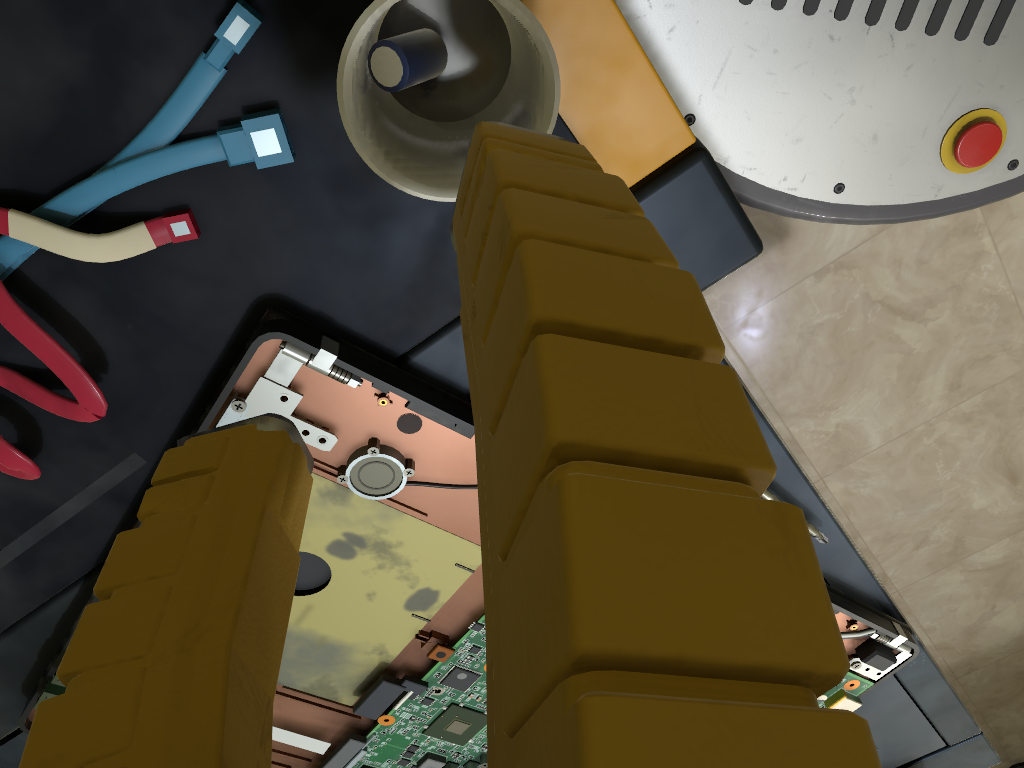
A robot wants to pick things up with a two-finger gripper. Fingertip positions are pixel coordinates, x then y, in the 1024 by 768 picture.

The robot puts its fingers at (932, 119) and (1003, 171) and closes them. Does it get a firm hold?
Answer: Yes

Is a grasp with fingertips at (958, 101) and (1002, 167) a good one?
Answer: Yes

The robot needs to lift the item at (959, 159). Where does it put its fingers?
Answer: [[944, 176], [1001, 105]]

